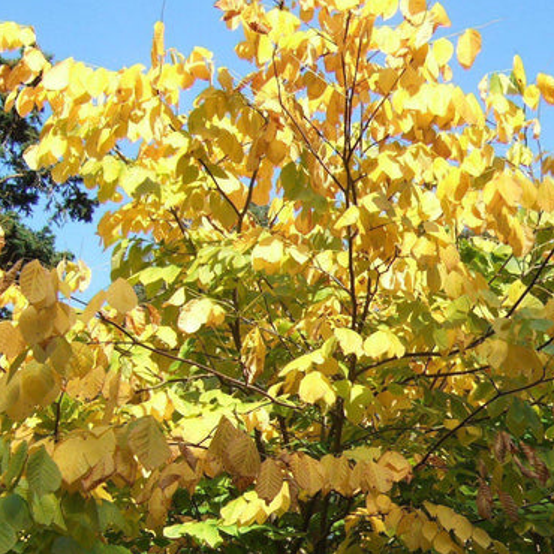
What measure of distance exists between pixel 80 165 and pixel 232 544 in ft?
4.68

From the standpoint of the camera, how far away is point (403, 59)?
9.15 ft

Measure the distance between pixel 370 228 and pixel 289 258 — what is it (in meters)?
0.27

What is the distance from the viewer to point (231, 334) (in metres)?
3.95

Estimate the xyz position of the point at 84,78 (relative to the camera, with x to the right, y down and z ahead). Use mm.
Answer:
(-580, -599, 3068)

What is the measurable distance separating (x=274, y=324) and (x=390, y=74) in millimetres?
1342

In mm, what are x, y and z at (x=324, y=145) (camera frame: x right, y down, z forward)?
(158, -430, 3246)

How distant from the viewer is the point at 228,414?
2750mm

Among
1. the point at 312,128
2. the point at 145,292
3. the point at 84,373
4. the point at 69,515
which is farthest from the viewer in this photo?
the point at 145,292

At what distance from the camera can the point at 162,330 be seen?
9.84ft

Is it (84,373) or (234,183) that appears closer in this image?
(84,373)

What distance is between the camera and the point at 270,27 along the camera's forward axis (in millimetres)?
2865

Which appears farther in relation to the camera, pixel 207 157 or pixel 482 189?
pixel 207 157

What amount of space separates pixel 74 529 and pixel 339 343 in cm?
91

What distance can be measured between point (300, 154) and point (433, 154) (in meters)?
0.48

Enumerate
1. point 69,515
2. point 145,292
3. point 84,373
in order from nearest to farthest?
1. point 69,515
2. point 84,373
3. point 145,292

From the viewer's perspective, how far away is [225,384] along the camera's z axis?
3727 millimetres

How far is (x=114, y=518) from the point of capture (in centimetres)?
217

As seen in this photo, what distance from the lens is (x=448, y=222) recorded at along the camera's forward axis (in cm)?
306

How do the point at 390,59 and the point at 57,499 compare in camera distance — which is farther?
the point at 390,59

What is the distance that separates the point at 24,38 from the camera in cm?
334

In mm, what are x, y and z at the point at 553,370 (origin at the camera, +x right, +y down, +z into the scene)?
(754, 254, 2605)

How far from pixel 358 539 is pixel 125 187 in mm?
1524
